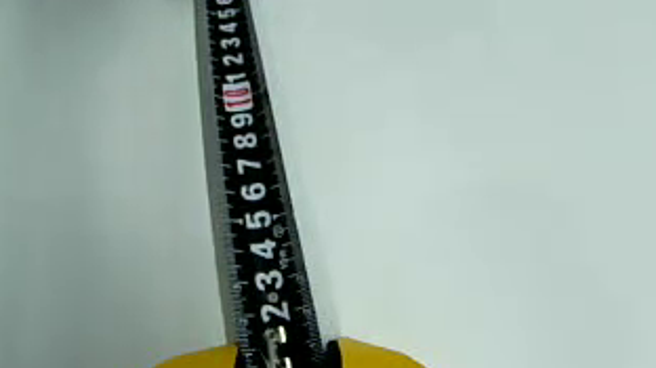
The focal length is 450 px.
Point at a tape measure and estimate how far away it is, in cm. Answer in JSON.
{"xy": [278, 341], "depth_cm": 11.6}
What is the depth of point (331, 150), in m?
0.162
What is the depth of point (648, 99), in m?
0.170
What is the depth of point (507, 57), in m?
0.185
